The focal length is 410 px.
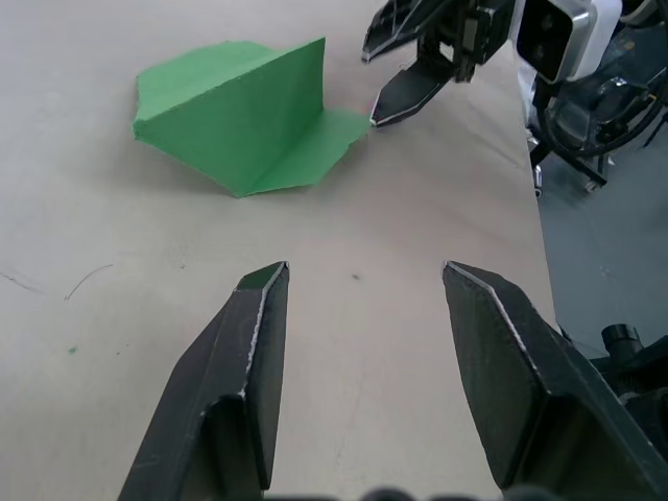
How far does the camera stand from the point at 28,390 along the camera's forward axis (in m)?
0.117

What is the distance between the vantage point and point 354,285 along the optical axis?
182mm

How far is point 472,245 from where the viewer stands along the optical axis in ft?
0.750

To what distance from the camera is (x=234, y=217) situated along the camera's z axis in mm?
183

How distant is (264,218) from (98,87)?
4.36 inches

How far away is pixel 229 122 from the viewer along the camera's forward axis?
174 mm

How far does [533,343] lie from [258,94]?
16.1cm

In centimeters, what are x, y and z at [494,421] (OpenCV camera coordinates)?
(2.9, 3.0, 7.2)

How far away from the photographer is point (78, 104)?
0.634ft

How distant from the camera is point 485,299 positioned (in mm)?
76

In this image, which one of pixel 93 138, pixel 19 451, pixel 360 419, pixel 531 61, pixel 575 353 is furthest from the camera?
pixel 531 61

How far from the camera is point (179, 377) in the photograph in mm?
63

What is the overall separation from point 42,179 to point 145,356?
87mm

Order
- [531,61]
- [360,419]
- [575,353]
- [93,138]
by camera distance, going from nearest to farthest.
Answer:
1. [575,353]
2. [360,419]
3. [93,138]
4. [531,61]

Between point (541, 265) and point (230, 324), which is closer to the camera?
point (230, 324)

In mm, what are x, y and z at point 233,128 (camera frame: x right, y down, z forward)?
(-42, -51, 177)

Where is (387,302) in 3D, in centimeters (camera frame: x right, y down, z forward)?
(2.5, 2.4, 18.2)

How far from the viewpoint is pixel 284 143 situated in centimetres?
21.4

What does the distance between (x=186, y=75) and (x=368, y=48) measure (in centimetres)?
9.8

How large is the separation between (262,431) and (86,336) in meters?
0.096

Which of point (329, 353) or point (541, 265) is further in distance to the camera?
point (541, 265)

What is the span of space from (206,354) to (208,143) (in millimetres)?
122
